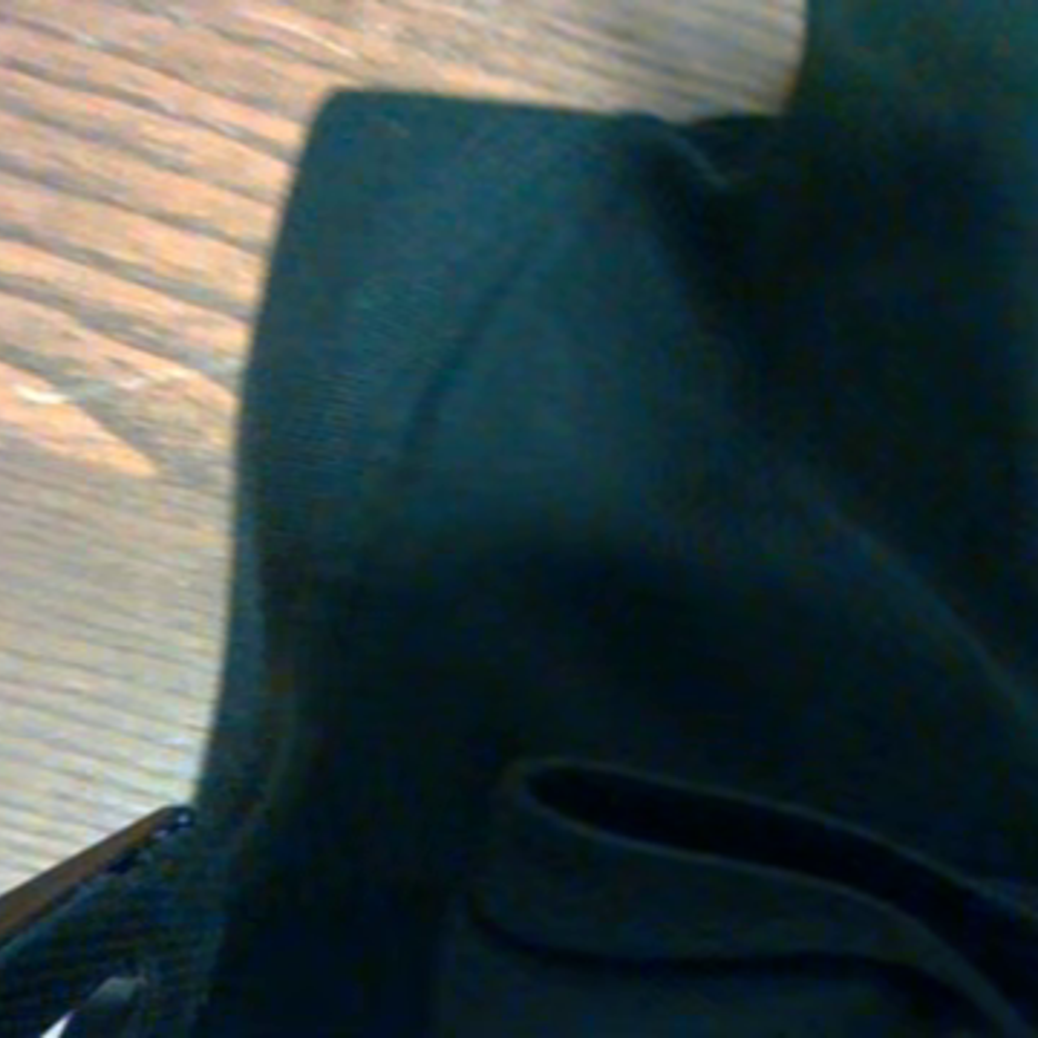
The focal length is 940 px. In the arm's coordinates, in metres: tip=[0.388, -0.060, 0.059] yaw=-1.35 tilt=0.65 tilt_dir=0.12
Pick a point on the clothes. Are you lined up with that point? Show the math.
Clothes: pixel (670, 520)
Going straight down, the gripper lands at: (608, 789)
Error right in the picture: about 0.010 m
Error up in the picture: about 0.048 m
Picture right, in the arm's axes = (cos(yaw), sin(yaw)) = (cos(-1.35), sin(-1.35)) = (0.219, -0.976)
Picture up, in the arm's axes = (-sin(yaw), cos(yaw)) = (0.976, 0.219)
Move = error right * picture right + error up * picture up = 0.010 * (0.219, -0.976) + 0.048 * (0.976, 0.219) = (0.049, 0.001) m
Target = tip + move = (0.388, -0.060) + (0.049, 0.001) = (0.437, -0.059) m
Length of the move = sqrt(0.049^2 + 0.001^2) = 0.049 m
Lined up (within 0.02 m)? 0.049 >= 0.02, so no
